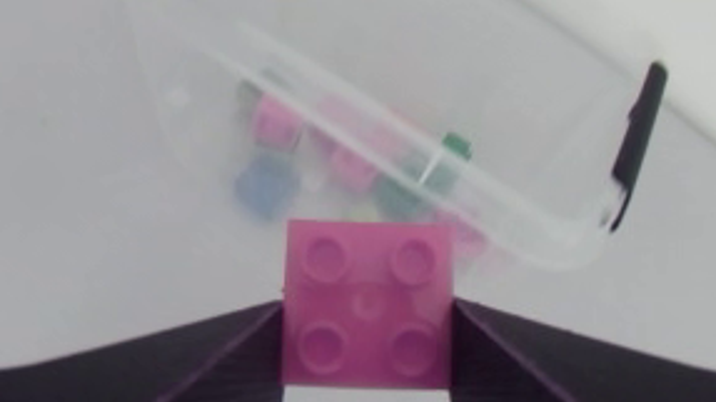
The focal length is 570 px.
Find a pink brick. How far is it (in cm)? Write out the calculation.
Position in the image: (375, 298)
Endpoints: (364, 388), (370, 223)
Size in pixels = sqrt((370 - 364)^2 + (388 - 223)^2) = 165 px
Physical size ≈ 3.0 cm
Depth = focal length * physical size / size in pixels = 570 * 3.0 / 165 = 10.4 cm
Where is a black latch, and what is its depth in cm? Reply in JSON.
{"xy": [632, 141], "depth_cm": 23.2}
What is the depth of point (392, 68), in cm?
49.3
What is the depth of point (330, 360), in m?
0.097
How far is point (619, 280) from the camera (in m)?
0.406
